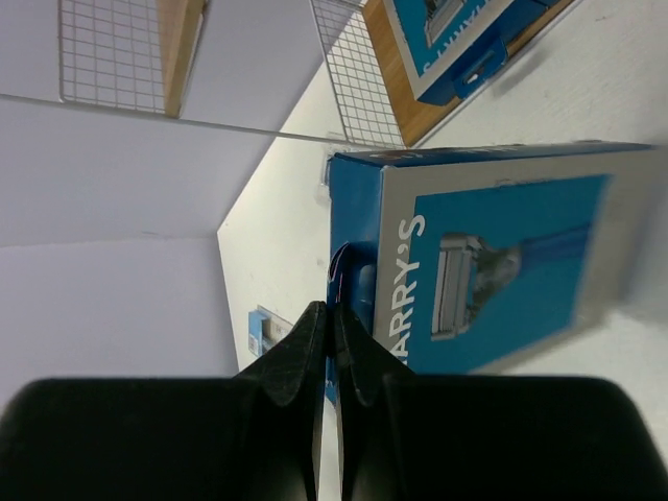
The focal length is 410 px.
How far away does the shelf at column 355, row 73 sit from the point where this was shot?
51 centimeters
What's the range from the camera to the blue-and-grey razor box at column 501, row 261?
18 centimeters
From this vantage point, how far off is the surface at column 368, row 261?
14 centimeters
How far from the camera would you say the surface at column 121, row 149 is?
67 centimeters
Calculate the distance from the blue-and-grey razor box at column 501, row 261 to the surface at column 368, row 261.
7 centimeters
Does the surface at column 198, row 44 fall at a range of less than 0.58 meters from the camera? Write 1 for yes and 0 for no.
1
